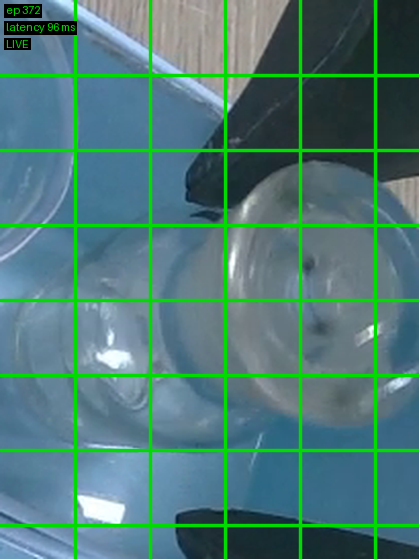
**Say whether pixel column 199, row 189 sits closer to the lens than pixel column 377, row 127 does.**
no

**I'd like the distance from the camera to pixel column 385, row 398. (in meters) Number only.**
0.102

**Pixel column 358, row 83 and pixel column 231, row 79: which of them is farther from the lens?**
pixel column 231, row 79

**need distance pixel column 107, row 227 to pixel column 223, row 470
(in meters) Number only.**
0.071

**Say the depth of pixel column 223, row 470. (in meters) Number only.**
0.208

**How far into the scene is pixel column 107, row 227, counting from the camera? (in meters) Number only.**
0.187

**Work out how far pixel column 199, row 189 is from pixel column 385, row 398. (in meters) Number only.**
0.055

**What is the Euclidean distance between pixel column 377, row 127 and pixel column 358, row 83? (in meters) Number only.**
0.018

